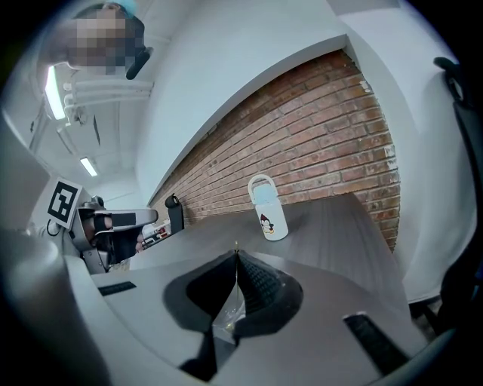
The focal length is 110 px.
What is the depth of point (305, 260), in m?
0.230
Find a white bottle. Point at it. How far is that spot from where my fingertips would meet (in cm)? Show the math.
Where the fingertips would meet: at (233, 247), depth ≈ 10.7 cm
White bottle: at (264, 194), depth ≈ 35.4 cm
Ahead = object depth - fingertip depth = 35.4 - 10.7 = 24.7 cm
Right of the fingertips ≈ 8.2 cm
Down from the fingertips ≈ -4.9 cm
Distance = √(ahead² + right² + down²) = √(24.7² + 8.2² + (-4.9)²) = 26.5 cm
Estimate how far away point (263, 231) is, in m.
0.447
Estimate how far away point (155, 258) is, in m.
0.482
